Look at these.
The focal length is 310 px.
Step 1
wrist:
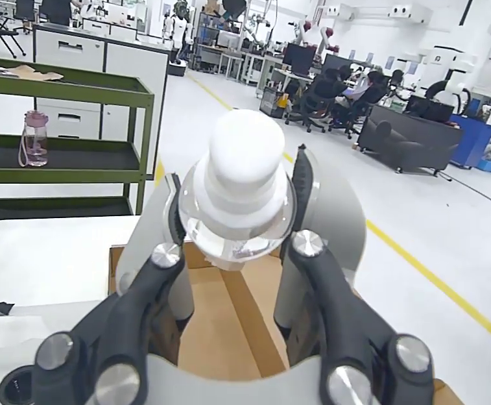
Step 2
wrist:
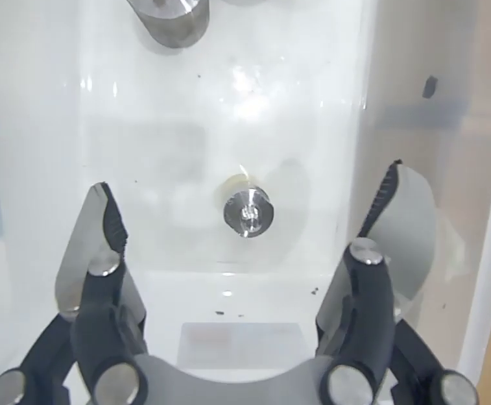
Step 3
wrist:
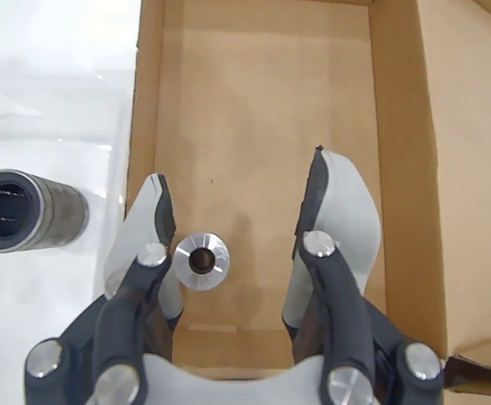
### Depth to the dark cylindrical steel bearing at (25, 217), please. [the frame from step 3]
It's 0.7 ft away.

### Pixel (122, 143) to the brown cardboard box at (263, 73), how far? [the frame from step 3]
Roughly 0.5 ft in a straight line.

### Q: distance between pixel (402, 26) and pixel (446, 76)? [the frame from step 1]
About 10.4 ft apart.

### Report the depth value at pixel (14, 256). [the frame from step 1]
1.8 ft or so.

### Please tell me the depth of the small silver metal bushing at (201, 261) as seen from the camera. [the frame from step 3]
Roughly 0.7 ft from the viewpoint.

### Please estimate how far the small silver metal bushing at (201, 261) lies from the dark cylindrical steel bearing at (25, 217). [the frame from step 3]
That's roughly 0.4 ft.

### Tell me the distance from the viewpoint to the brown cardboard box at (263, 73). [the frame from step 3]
It's 0.9 ft away.

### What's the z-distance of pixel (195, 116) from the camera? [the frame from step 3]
That's 0.9 ft.

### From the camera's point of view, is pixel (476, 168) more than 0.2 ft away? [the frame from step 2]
Yes

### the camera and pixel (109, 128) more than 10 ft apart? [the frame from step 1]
No

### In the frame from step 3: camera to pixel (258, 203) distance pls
It's roughly 0.9 ft from the lens.

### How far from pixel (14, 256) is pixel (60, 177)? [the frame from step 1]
About 2.0 ft.

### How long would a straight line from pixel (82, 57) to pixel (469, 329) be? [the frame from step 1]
It's about 7.6 ft.

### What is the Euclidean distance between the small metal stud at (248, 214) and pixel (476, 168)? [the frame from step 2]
It's about 0.3 ft.

